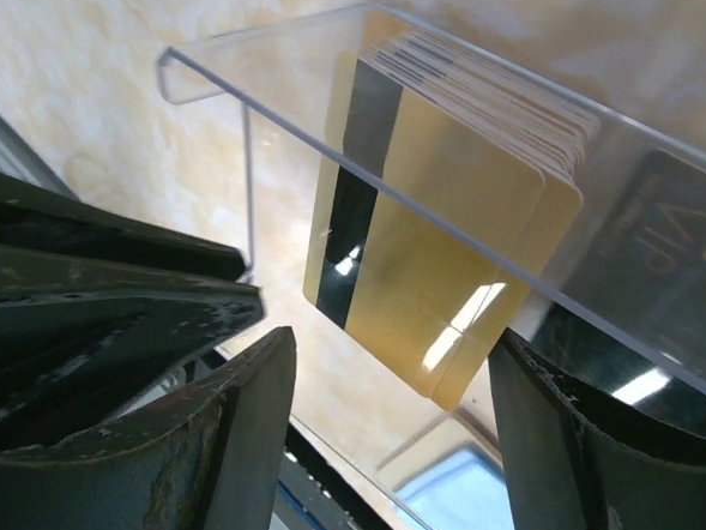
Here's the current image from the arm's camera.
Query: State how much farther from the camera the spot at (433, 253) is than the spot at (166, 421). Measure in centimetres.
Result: 4.1
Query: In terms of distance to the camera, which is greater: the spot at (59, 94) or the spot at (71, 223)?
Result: spot at (59, 94)
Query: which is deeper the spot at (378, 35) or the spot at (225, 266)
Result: spot at (225, 266)
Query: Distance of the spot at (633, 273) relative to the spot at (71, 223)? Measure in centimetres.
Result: 13.9
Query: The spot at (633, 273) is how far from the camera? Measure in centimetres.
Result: 12.2
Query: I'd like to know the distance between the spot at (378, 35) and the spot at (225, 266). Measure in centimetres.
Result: 8.0
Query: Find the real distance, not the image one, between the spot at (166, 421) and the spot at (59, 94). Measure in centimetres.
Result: 29.5
